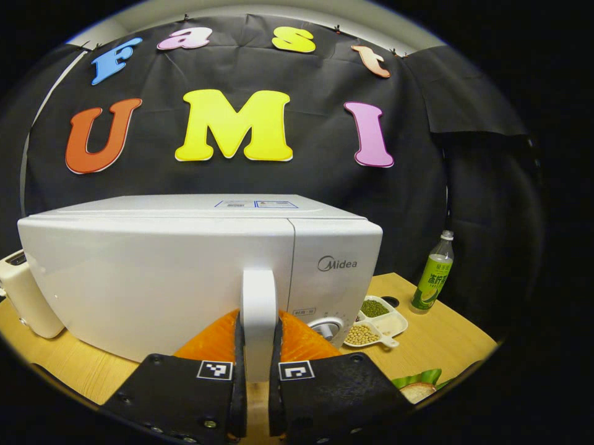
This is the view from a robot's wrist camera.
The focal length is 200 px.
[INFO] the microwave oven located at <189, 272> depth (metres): 0.112
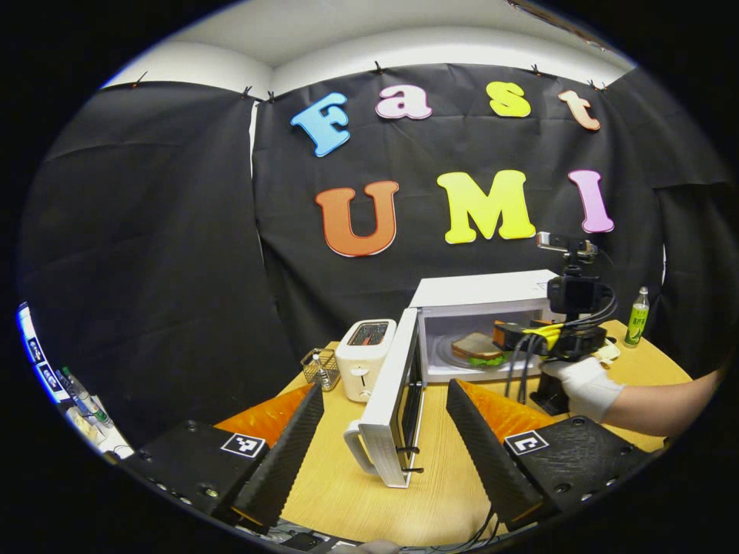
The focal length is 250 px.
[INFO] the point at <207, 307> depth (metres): 0.678
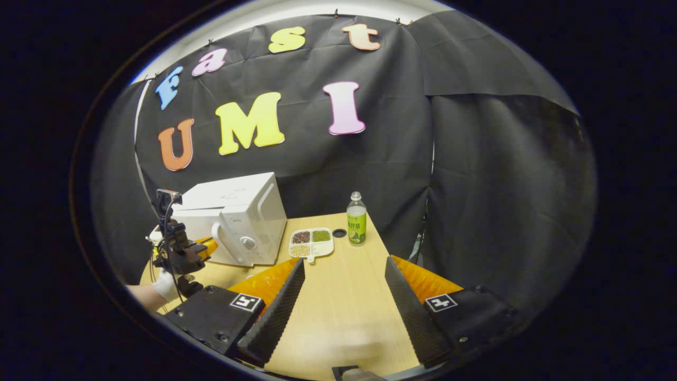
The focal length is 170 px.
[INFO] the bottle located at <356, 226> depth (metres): 0.510
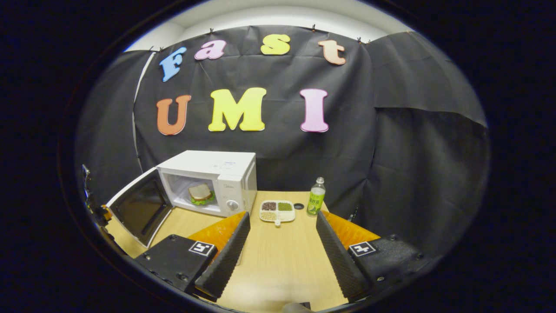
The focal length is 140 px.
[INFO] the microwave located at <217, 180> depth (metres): 0.429
